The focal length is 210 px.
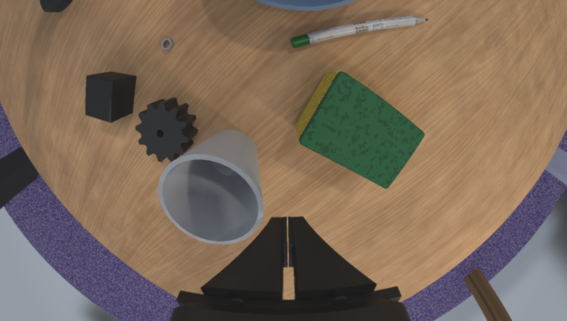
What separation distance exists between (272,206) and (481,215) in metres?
0.35

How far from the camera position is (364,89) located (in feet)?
0.41

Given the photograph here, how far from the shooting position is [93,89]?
4.59 inches

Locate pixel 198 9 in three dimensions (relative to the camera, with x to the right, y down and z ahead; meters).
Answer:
(-0.068, -0.121, 0.130)

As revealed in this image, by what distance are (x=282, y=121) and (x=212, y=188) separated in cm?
8.1

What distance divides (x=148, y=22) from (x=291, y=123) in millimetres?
159

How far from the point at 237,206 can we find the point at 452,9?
0.28m

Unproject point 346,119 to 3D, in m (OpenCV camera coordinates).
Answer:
(0.041, -0.027, 0.133)

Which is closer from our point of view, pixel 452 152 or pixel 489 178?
pixel 452 152

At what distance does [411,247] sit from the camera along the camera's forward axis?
0.25 meters

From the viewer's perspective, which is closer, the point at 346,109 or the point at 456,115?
the point at 346,109

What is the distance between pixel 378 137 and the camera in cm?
13.8

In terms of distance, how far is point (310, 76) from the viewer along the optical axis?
6.19 inches

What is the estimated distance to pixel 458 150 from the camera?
188mm

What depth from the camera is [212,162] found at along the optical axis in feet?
0.60

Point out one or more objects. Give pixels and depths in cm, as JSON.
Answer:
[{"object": "sponge", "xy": [358, 129], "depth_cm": 13.6}, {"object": "pen", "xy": [354, 29], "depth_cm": 13.3}, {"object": "gear", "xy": [169, 127], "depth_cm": 14.8}, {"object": "nut", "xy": [164, 43], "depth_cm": 13.7}, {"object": "block", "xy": [109, 95], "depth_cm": 12.1}, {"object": "cup", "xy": [214, 189], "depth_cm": 16.8}]

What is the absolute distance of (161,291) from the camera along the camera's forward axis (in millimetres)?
1396

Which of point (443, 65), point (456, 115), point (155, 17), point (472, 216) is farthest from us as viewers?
point (472, 216)
